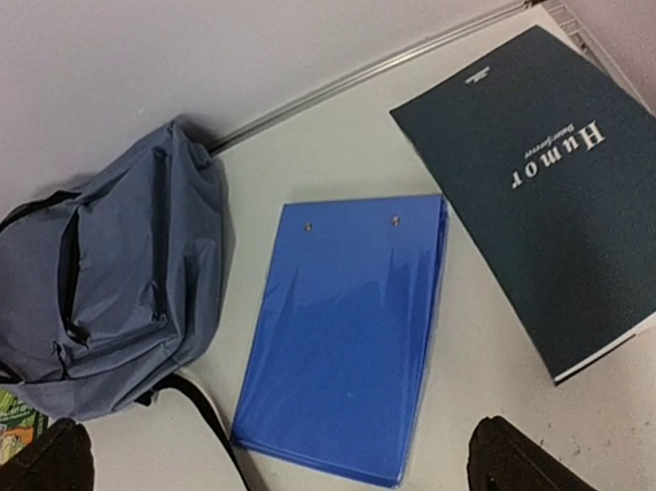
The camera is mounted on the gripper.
The dark book would linger in the frame longest under a pan in which direction, left or right?
Answer:
right
Reading the objects left to right like words in a sentence, does the blue notebook come before or after the dark book?
Answer:
before
Which of the blue notebook or the dark book has the larger y coordinate if y increases upward in the image?
Answer:
the dark book
If this image were spun half a turn, would the gripper appear left of the blue notebook?
Answer:
no
